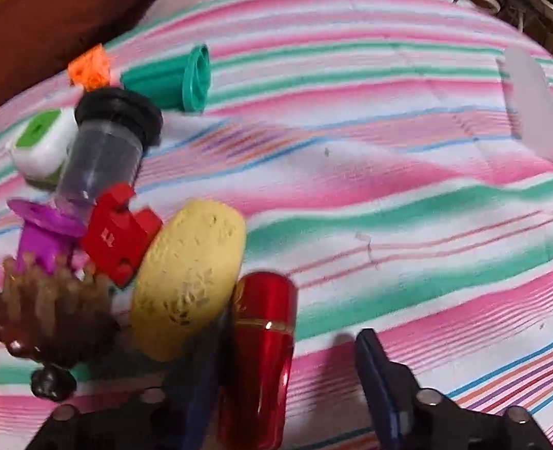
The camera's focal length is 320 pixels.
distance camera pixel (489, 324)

approximately 4.7 inches

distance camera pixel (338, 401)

approximately 4.4 inches

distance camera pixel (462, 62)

approximately 9.4 inches

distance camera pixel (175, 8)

approximately 13.9 inches

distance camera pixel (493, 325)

approximately 4.7 inches

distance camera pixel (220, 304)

approximately 4.8 inches

